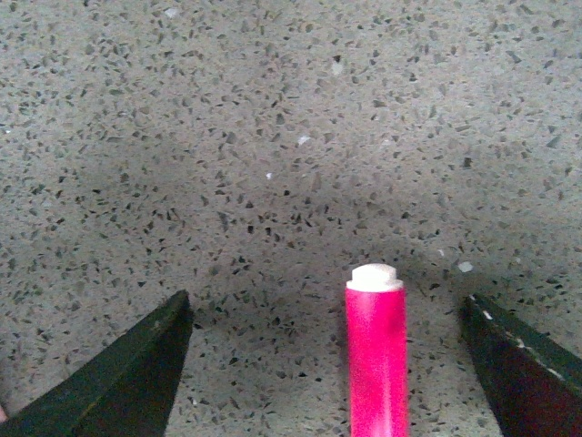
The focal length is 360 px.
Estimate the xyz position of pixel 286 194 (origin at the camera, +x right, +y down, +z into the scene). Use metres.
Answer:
(-0.001, -0.008, 0.105)

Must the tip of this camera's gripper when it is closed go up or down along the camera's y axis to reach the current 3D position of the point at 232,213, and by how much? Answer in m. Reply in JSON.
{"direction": "up", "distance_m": 0.025}

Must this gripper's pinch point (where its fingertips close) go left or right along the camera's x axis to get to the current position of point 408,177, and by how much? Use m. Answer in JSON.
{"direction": "right", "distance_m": 0.026}

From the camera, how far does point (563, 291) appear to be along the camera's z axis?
0.098 m

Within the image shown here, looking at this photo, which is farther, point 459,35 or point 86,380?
point 459,35

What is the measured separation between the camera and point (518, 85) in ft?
0.337

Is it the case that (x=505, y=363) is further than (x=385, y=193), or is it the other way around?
(x=385, y=193)

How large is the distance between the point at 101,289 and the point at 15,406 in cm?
4.3

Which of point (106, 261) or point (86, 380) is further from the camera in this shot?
point (106, 261)

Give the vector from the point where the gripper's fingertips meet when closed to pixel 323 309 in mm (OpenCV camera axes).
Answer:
(1, 2, 2)

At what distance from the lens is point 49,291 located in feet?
0.354

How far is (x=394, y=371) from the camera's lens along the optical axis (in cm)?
9.2

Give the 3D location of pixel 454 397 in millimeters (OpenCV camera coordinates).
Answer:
(45, 48, 99)

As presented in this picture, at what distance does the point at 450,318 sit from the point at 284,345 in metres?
0.047

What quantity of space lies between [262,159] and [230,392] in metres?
0.068

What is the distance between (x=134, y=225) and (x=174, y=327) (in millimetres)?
38

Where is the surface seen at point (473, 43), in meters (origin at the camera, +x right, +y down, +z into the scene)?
(0.053, -0.052, 0.104)

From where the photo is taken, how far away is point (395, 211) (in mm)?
103

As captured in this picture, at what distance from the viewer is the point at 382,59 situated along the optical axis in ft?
0.348

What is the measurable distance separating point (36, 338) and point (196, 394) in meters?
0.051

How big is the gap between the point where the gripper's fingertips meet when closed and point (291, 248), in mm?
17

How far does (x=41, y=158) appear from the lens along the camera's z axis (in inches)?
4.37

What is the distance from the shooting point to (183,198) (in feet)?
0.352

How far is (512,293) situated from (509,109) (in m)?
0.052

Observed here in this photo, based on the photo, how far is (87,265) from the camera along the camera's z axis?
108mm
